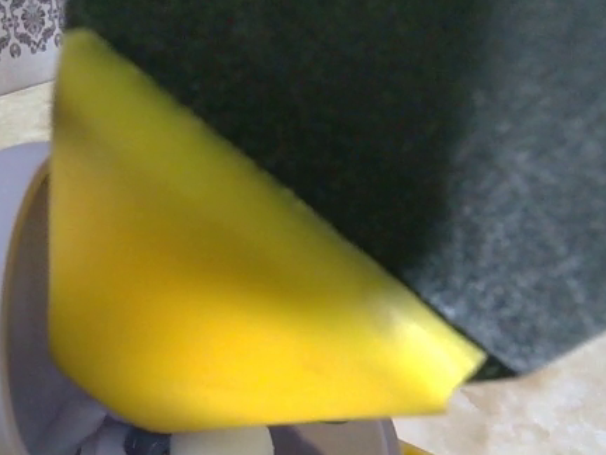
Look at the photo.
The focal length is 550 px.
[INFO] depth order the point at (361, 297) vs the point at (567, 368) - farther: the point at (567, 368)
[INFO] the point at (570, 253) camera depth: 4 centimeters
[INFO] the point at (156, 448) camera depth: 6 centimeters
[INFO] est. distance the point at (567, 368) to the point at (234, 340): 33 centimeters
